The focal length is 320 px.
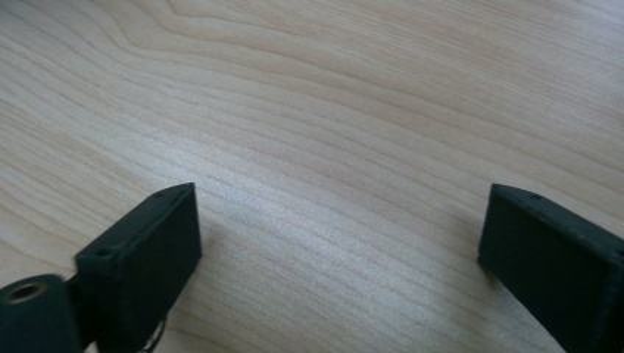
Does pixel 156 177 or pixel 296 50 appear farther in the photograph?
pixel 296 50

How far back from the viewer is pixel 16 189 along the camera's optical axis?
0.110 m

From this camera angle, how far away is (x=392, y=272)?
0.097m

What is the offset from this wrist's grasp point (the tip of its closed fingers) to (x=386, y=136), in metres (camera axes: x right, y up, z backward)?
(0.019, 0.024, -0.006)

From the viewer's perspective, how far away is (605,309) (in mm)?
55

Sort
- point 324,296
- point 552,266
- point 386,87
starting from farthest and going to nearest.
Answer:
point 386,87 > point 324,296 > point 552,266

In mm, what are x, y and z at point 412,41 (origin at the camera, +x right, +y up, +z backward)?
(45, 59, -139)

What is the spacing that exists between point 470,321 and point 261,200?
0.239 ft

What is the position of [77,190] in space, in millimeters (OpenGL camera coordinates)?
(-81, -5, -109)

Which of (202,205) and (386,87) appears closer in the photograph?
(202,205)

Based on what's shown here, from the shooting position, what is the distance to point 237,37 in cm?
14.0

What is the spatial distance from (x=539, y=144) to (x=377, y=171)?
0.062 metres

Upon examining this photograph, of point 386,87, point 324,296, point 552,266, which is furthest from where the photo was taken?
point 386,87

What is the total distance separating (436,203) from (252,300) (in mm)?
67

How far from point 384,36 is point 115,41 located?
0.390 feet

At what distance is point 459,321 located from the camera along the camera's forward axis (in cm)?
9.1

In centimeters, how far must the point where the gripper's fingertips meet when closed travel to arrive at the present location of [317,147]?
2.0

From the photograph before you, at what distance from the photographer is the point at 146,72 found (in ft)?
0.433

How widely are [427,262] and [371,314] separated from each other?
0.077 feet

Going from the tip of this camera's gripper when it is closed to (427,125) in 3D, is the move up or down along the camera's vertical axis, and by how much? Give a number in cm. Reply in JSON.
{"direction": "up", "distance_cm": 2.8}

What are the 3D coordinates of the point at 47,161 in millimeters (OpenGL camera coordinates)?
(-95, 6, -114)

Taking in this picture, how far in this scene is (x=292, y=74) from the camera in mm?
131

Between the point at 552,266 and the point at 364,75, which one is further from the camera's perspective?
the point at 364,75

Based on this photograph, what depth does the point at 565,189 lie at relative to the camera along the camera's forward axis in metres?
0.109

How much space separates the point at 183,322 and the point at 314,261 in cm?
4.2

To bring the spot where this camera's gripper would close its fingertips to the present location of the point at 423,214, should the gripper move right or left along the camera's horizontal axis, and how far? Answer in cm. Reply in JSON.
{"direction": "right", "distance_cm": 2.8}

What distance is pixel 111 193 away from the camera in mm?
109
